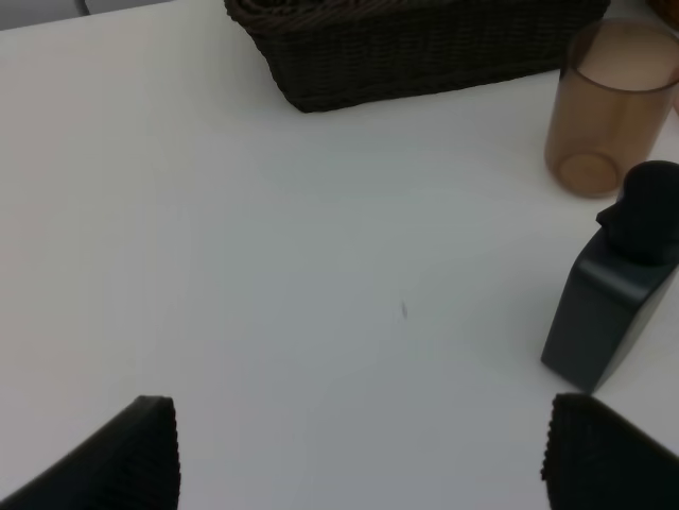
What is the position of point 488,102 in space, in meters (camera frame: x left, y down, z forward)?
(-0.110, -0.120, 0.498)

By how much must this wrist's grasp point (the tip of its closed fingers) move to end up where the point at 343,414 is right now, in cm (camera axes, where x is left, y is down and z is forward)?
(0.5, 5.5, 22.7)

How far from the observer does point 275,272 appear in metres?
0.408

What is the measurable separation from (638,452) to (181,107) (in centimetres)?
46.3

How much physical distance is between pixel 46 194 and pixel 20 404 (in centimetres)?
15.7

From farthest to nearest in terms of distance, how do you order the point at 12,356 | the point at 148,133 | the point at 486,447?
the point at 148,133 > the point at 12,356 > the point at 486,447

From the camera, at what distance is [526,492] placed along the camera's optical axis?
324mm

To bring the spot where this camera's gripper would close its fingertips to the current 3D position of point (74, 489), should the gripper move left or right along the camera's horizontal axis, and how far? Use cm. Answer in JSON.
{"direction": "left", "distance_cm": 3.9}

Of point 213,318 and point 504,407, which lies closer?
point 504,407

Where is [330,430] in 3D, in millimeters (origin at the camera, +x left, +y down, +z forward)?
(8, 92, 345)

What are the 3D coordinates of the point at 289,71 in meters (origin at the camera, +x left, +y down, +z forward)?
(0.040, -0.131, 0.452)

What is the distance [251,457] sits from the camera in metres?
0.338

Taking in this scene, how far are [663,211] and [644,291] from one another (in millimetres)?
34

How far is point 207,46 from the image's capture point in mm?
546

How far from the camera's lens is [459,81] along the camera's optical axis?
0.500m

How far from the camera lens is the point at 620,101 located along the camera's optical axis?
1.179 ft

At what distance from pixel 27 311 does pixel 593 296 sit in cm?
32.2

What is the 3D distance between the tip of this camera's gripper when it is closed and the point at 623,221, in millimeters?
188

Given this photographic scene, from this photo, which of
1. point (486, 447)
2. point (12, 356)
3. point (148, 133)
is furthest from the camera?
point (148, 133)

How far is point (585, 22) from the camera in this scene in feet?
1.563

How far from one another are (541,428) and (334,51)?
0.902 feet

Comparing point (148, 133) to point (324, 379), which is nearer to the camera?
point (324, 379)

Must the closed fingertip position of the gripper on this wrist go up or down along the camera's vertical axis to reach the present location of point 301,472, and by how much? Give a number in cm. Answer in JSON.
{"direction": "down", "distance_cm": 8.0}

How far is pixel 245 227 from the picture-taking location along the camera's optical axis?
0.430 m

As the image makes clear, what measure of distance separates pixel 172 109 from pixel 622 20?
1.050 feet

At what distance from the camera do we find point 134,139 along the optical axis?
0.481 meters

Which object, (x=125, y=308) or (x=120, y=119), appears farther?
(x=120, y=119)
